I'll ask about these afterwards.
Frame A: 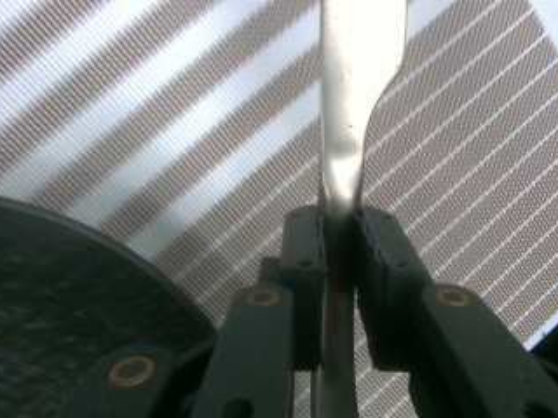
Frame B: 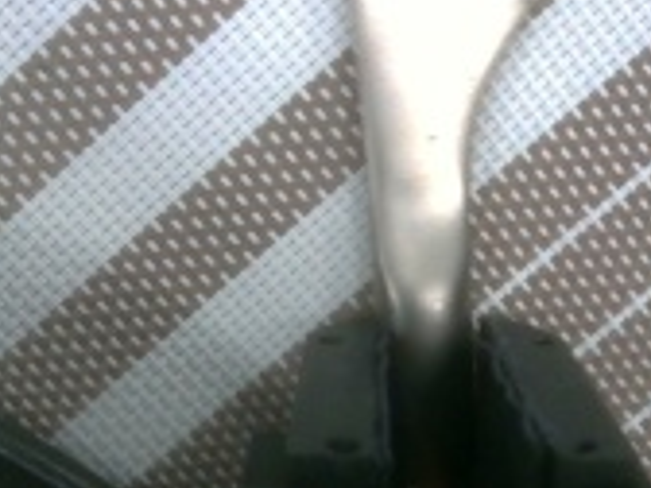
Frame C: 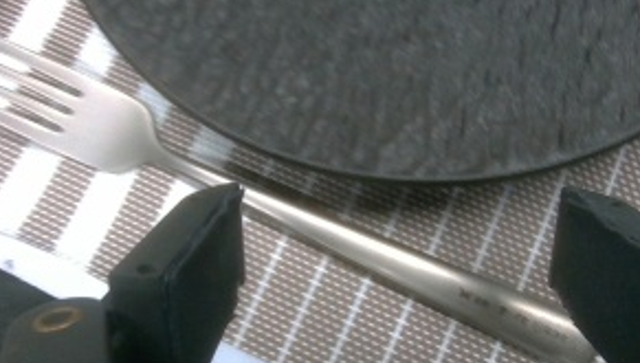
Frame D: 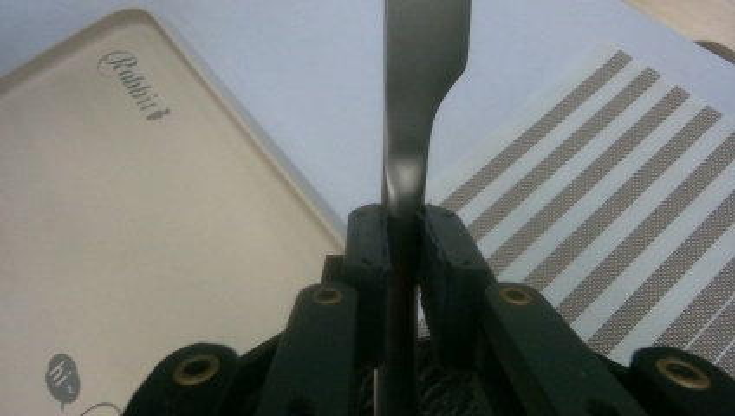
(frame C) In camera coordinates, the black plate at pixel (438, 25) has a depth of 12.5 cm.
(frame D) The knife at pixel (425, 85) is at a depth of 7.8 cm.
